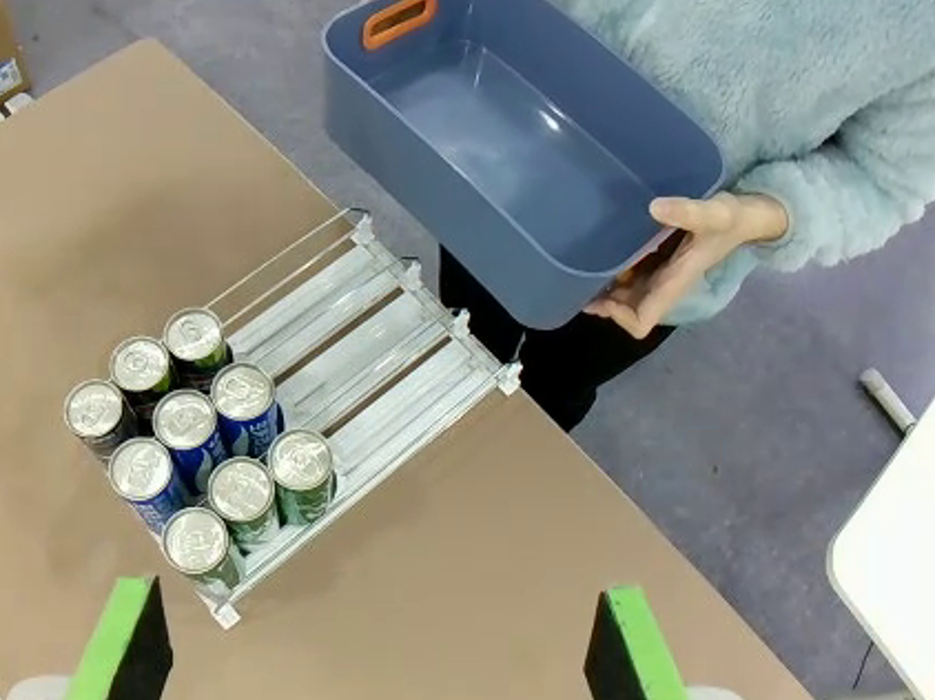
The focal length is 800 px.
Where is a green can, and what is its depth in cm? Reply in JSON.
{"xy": [302, 457], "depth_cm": 62.1}
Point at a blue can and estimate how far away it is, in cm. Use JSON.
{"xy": [242, 393], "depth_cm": 63.9}
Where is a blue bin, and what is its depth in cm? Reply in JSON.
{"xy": [528, 147], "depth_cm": 66.6}
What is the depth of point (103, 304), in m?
0.82
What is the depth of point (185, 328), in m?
0.68
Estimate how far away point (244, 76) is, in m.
2.09
